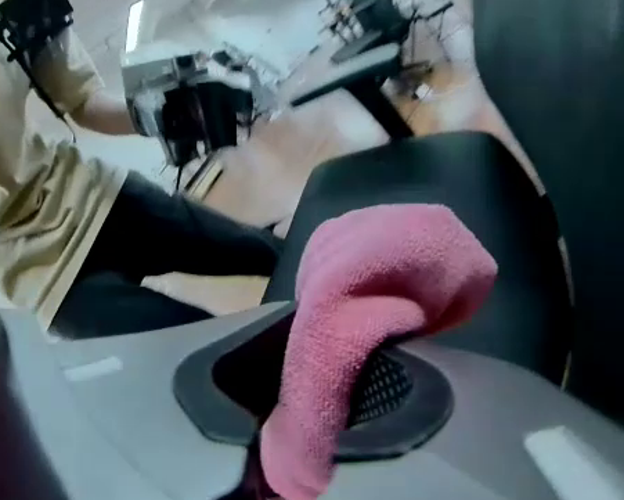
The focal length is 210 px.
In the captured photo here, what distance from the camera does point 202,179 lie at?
2497 millimetres

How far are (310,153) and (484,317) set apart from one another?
153.7 cm

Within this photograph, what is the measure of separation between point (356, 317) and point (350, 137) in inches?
56.53

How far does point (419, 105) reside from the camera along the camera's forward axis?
98.0cm

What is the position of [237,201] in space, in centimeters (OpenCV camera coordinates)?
(-71.5, -44.2, 188.7)

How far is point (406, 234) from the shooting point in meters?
0.081

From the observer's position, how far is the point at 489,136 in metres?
0.258

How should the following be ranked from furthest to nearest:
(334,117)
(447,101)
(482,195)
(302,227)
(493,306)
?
(334,117) > (447,101) > (302,227) > (482,195) > (493,306)

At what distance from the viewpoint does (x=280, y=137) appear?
6.602ft

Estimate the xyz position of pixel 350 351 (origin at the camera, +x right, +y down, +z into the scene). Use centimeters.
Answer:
(1.4, 3.7, 7.5)

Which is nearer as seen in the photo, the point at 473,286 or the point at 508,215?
the point at 473,286

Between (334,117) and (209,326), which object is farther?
(334,117)

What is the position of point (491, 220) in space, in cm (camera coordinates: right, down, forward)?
(23.3, -2.6, 21.9)

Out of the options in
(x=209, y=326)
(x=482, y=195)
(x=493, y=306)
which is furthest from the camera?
(x=482, y=195)

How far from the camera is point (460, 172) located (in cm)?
26.5

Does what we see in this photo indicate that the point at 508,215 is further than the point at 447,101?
No

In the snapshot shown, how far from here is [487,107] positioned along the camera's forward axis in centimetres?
68.4

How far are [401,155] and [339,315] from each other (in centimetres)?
36.3

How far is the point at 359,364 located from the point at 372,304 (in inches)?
0.92

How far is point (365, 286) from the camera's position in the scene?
81 millimetres

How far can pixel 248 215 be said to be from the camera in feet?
5.326

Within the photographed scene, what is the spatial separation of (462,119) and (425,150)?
840 mm

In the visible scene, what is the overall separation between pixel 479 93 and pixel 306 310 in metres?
1.406
